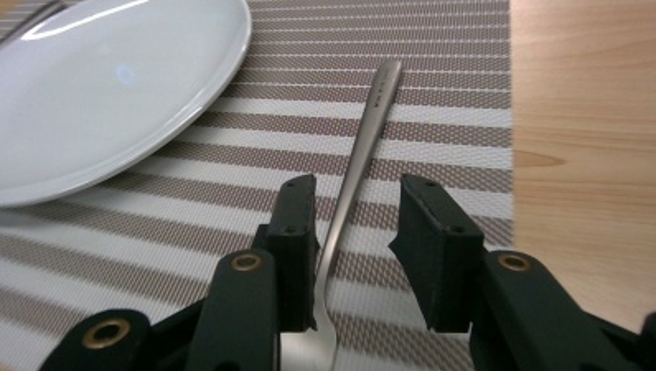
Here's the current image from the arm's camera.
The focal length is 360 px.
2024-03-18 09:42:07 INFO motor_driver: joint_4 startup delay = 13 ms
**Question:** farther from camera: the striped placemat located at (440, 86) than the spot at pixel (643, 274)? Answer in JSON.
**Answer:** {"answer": true}

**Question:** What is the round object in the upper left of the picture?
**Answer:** A white plate

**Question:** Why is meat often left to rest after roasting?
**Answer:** Resting helps the meat hold on to its juices when it is cut.

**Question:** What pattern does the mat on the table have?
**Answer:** Brown and white stripes

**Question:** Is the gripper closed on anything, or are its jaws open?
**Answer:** Its jaws are open

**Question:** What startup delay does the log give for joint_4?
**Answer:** 13 ms

